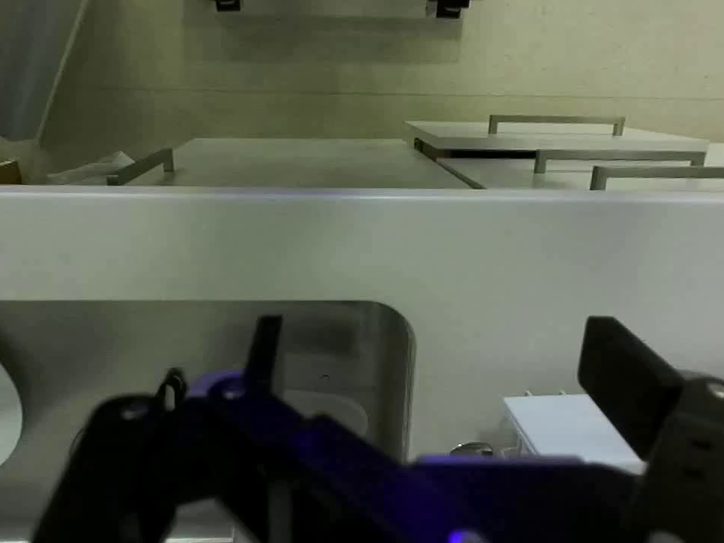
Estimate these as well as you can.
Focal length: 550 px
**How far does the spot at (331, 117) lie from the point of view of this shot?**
1.36 m

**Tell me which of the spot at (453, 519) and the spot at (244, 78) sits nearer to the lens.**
the spot at (453, 519)

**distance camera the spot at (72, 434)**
0.69 m

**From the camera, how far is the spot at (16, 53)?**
1.15 m

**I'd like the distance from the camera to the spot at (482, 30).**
1.33 m

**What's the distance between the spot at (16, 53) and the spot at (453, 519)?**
1.40 m

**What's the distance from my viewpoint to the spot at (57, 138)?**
1.32 m

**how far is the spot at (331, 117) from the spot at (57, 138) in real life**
0.68 m

